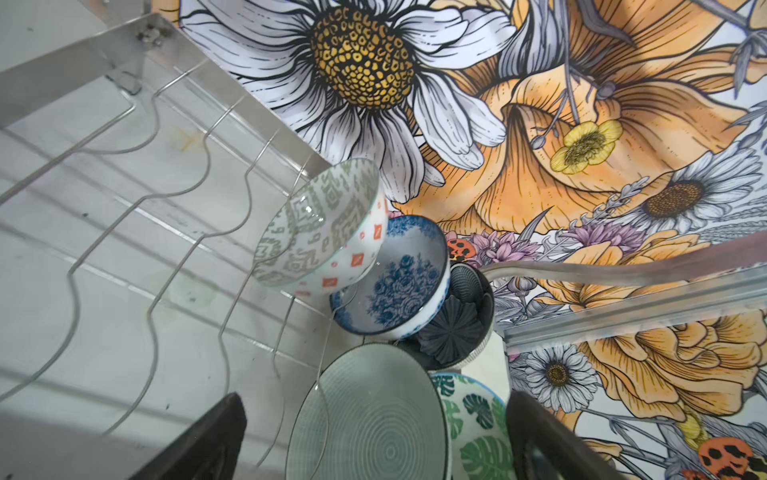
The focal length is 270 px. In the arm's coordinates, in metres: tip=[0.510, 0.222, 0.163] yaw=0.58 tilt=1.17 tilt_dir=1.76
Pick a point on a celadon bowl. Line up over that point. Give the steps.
Celadon bowl: at (374, 424)
Going straight down, the gripper lands at: (232, 421)
Offset right in the picture ~ 0.070 m
Offset up in the picture ~ -0.003 m
Picture right, in the arm's axes = (cos(yaw), sin(yaw)) = (cos(0.58), sin(0.58)) = (0.836, 0.548)
Picture up, in the arm's axes = (-sin(yaw), cos(yaw)) = (-0.548, 0.836)
Move = offset right * picture right + offset up * picture up = 0.070 * (0.836, 0.548) + (-0.003) * (-0.548, 0.836) = (0.060, 0.036) m
Goal = tip + move = (0.510, 0.222) + (0.060, 0.036) = (0.570, 0.258) m
Length of the move = sqrt(0.060**2 + 0.036**2) = 0.070 m
Lined up to begin with (within 0.02 m)? 0.070 >= 0.02, so no
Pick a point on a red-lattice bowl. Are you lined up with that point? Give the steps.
Red-lattice bowl: at (319, 233)
Going straight down, the gripper lands at: (232, 421)
Offset right in the picture ~ 0.030 m
Offset up in the picture ~ 0.146 m
Picture right, in the arm's axes = (cos(yaw), sin(yaw)) = (cos(0.58), sin(0.58)) = (0.836, 0.548)
Picture up, in the arm's axes = (-sin(yaw), cos(yaw)) = (-0.548, 0.836)
Move = offset right * picture right + offset up * picture up = 0.030 * (0.836, 0.548) + 0.146 * (-0.548, 0.836) = (-0.055, 0.138) m
Goal = tip + move = (0.510, 0.222) + (-0.055, 0.138) = (0.455, 0.360) m
Length of the move = sqrt((-0.055)**2 + 0.138**2) = 0.149 m
Lined up (within 0.02 m)? 0.149 >= 0.02, so no
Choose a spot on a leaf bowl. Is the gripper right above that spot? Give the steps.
Leaf bowl: at (477, 415)
Going straight down, the gripper lands at: (232, 421)
Offset right in the picture ~ 0.168 m
Offset up in the picture ~ 0.003 m
Picture right, in the arm's axes = (cos(yaw), sin(yaw)) = (cos(0.58), sin(0.58)) = (0.836, 0.548)
Picture up, in the arm's axes = (-sin(yaw), cos(yaw)) = (-0.548, 0.836)
Move = offset right * picture right + offset up * picture up = 0.168 * (0.836, 0.548) + 0.003 * (-0.548, 0.836) = (0.139, 0.095) m
Goal = tip + move = (0.510, 0.222) + (0.139, 0.095) = (0.649, 0.317) m
Length of the move = sqrt(0.139**2 + 0.095**2) = 0.168 m
Lined up (within 0.02 m)? 0.168 >= 0.02, so no
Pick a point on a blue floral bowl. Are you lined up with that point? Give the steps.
Blue floral bowl: at (398, 283)
Going straight down, the gripper lands at: (232, 421)
Offset right in the picture ~ 0.115 m
Offset up in the picture ~ 0.116 m
Picture right, in the arm's axes = (cos(yaw), sin(yaw)) = (cos(0.58), sin(0.58)) = (0.836, 0.548)
Picture up, in the arm's axes = (-sin(yaw), cos(yaw)) = (-0.548, 0.836)
Move = offset right * picture right + offset up * picture up = 0.115 * (0.836, 0.548) + 0.116 * (-0.548, 0.836) = (0.033, 0.160) m
Goal = tip + move = (0.510, 0.222) + (0.033, 0.160) = (0.543, 0.382) m
Length of the move = sqrt(0.033**2 + 0.160**2) = 0.163 m
Lined up (within 0.02 m)? 0.163 >= 0.02, so no
